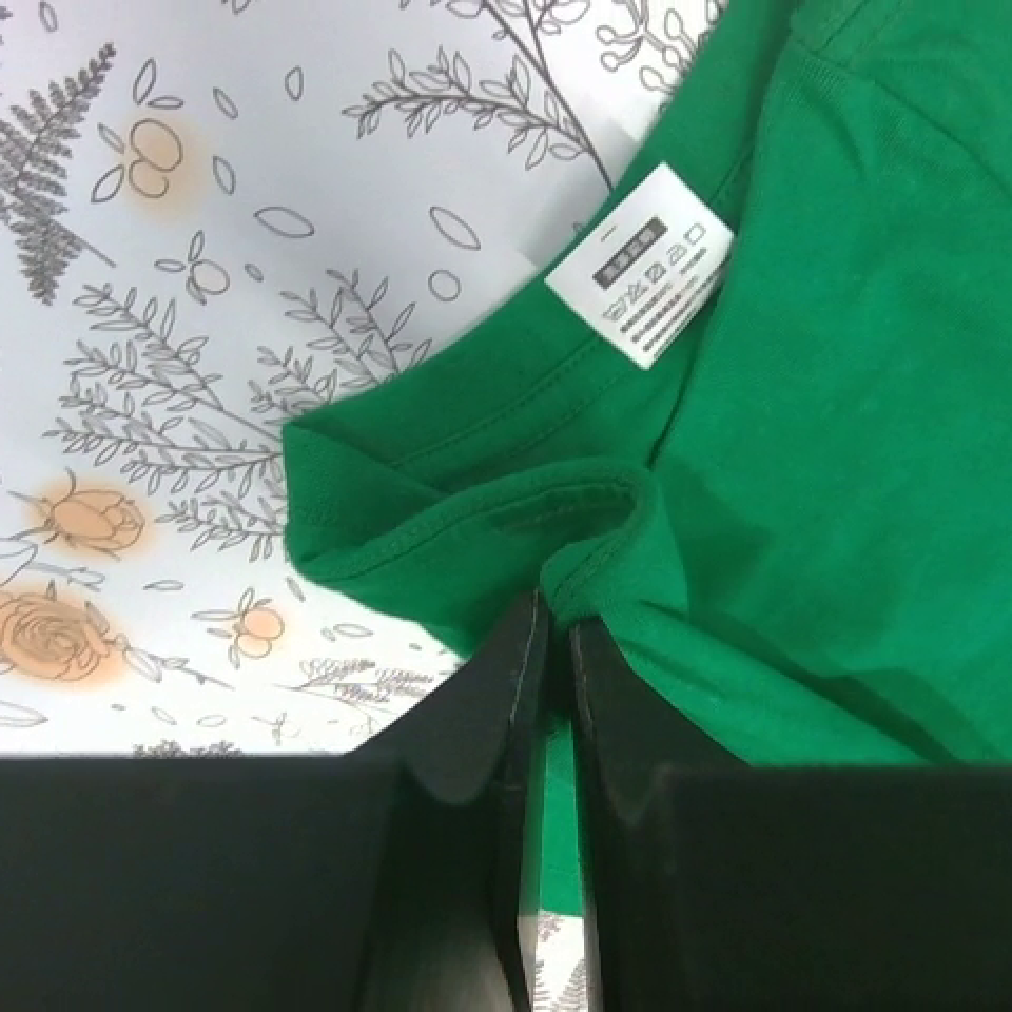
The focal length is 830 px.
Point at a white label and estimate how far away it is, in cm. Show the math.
Pixel: (646, 273)
Opposite edges: (593, 326), (709, 210)
Span in pixels = sqrt((709 - 593)**2 + (326 - 210)**2) = 164 px
Actual span ~ 3.0 cm
Distance from the camera = focal length * actual span / span in pixels = 830 * 3.0 / 164 = 15.2 cm
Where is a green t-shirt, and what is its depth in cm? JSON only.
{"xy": [918, 511], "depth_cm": 19.6}
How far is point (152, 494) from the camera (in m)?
0.183
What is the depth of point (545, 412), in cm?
17.7
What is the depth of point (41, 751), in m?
0.220
